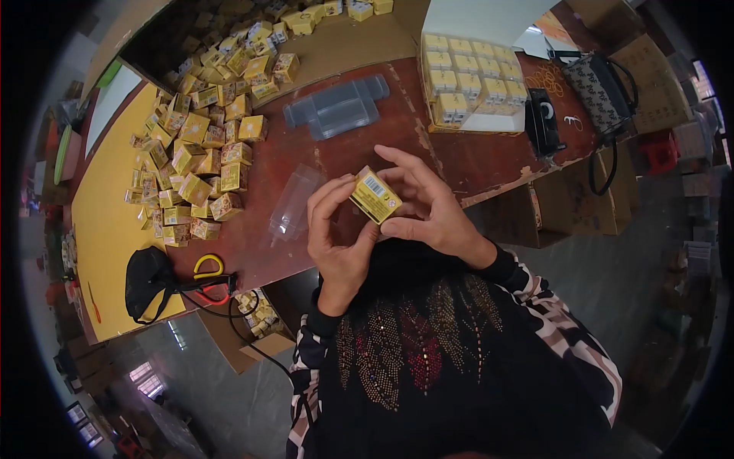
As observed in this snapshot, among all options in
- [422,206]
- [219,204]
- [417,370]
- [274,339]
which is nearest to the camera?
[417,370]

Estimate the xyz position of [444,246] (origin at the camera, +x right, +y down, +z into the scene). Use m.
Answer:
(0.070, 0.018, 0.247)

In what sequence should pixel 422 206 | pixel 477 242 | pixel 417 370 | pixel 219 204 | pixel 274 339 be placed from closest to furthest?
pixel 417 370, pixel 477 242, pixel 422 206, pixel 219 204, pixel 274 339

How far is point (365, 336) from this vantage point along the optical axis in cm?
25.3

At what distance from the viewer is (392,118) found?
0.404m

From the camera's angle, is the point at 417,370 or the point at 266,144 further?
the point at 266,144

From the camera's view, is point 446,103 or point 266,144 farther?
point 266,144

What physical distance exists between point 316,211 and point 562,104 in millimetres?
665

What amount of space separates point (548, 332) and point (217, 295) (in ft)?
1.864

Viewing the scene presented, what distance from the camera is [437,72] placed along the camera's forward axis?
32.9 centimetres

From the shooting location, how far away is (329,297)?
28.6 centimetres

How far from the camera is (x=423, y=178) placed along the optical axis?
0.247 metres

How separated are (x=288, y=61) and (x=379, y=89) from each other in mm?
188

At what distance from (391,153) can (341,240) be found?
0.140 metres

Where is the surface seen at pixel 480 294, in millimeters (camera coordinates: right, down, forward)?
(117, 75, 247)

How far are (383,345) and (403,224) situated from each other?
136mm

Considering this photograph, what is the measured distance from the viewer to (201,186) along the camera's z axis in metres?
0.315

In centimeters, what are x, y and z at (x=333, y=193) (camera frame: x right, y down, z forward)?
(-4.4, -3.5, 22.4)

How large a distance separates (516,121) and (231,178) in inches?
23.04

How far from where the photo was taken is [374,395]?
0.197 m

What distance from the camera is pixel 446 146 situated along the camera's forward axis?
41.0cm

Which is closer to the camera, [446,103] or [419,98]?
[446,103]

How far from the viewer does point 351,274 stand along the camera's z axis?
0.870ft
